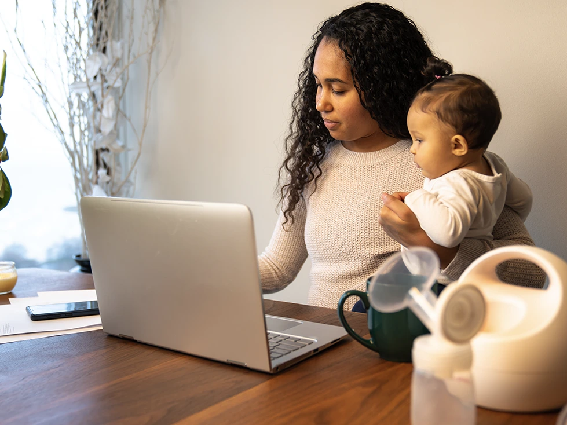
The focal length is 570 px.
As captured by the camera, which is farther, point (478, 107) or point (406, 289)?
point (478, 107)

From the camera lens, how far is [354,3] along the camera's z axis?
2.10 meters

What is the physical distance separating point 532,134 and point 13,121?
2172 mm

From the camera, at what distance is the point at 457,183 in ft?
3.67

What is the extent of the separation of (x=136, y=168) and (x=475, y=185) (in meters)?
2.30

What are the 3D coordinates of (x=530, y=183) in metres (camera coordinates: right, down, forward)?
(0.75, -0.09, 1.74)

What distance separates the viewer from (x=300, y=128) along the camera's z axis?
165 cm

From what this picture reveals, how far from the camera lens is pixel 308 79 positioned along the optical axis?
1.66 meters

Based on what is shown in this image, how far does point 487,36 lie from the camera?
1.77 metres

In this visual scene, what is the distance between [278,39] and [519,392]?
78.7 inches

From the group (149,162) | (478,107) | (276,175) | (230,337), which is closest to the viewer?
(230,337)

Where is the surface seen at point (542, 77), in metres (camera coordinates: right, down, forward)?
(0.76, -0.40, 1.68)

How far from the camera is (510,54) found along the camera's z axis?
1.73 meters

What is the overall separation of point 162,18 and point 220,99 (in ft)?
1.88

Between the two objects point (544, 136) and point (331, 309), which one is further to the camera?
point (544, 136)

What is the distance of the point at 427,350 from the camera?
0.50 metres

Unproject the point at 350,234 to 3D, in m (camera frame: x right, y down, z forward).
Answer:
(0.17, 0.06, 1.49)

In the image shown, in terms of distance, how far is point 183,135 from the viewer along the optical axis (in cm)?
285

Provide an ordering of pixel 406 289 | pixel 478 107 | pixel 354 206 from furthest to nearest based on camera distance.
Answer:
pixel 354 206, pixel 478 107, pixel 406 289

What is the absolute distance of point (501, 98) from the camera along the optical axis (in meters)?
1.76

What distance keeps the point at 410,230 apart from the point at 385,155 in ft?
1.26

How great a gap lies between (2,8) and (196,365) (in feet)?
7.66

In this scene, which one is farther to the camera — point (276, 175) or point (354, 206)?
point (276, 175)
